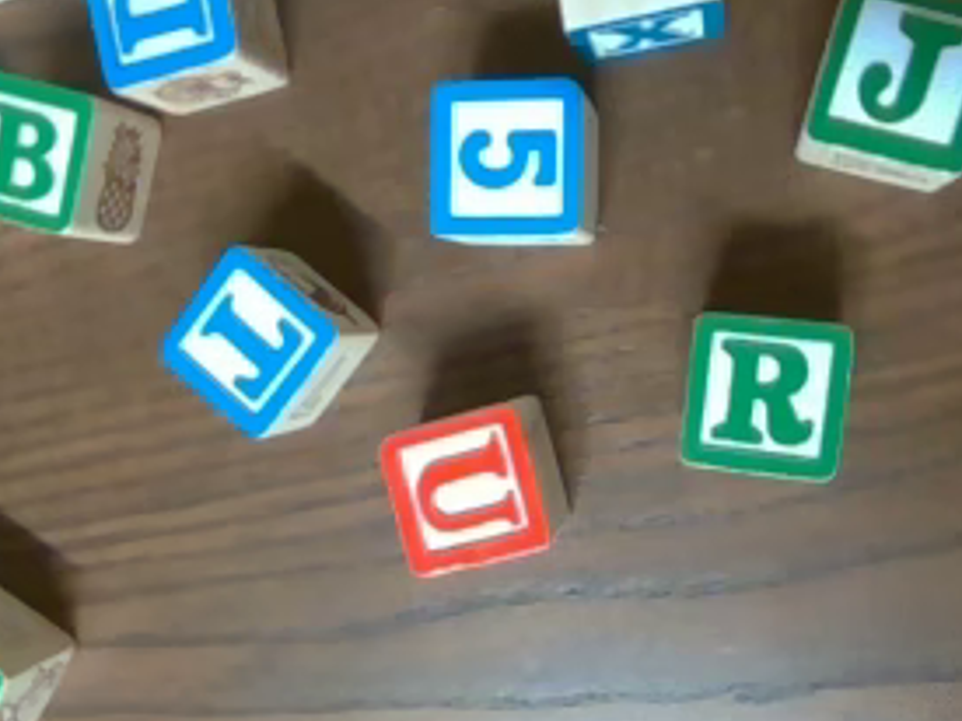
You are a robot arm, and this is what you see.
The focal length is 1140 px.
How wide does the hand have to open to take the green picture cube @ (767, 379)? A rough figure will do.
0.03 meters
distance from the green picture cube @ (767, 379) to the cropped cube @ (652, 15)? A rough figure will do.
0.07 meters
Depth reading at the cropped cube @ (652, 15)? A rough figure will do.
0.21 meters
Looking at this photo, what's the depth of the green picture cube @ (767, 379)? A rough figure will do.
0.22 meters
